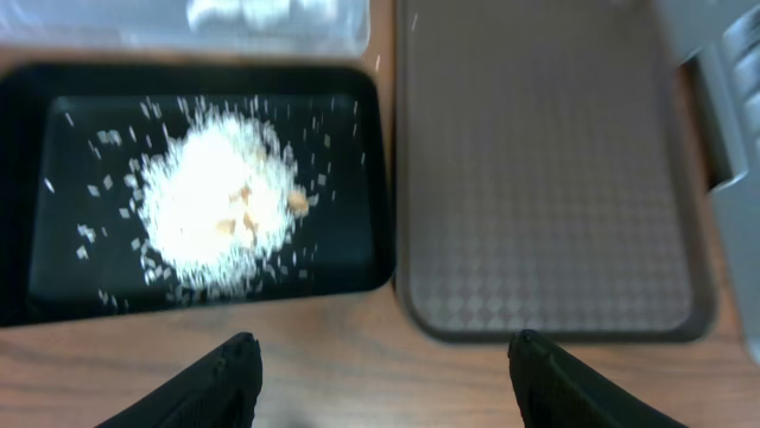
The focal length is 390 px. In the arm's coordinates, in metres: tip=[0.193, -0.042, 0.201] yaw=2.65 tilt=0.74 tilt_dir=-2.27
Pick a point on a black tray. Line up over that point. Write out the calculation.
Black tray: at (54, 283)
Where the gripper would land: (329, 329)
Offset right in the picture: about -0.197 m
Offset up in the picture: about 0.029 m
Picture right, in the arm's axes = (cos(yaw), sin(yaw)) = (cos(2.65), sin(2.65)) = (-0.882, 0.472)
Picture up, in the arm's axes = (-sin(yaw), cos(yaw)) = (-0.472, -0.882)
Move = offset right * picture right + offset up * picture up = -0.197 * (-0.882, 0.472) + 0.029 * (-0.472, -0.882) = (0.160, -0.119) m
Goal = tip + move = (0.193, -0.042) + (0.160, -0.119) = (0.353, -0.161) m
Distance to move = sqrt(0.160^2 + (-0.119)^2) = 0.199 m
Lined up before moving (within 0.02 m)? 0.199 >= 0.02, so no
